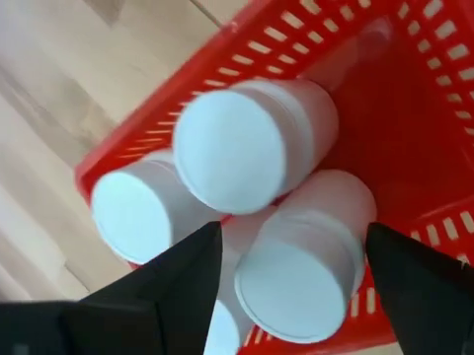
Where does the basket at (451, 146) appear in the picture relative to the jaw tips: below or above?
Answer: The basket at (451, 146) appears above the jaw tips in the picture.
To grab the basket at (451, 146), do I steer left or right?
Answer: Pretty sure it's right.
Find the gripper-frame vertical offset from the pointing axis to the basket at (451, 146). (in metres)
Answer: It's 0.024 metres up in the gripper's frame.
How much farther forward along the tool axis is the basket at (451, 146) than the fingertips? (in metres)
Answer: Close to 0.031 metres.
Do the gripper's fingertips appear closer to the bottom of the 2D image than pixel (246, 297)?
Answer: No.
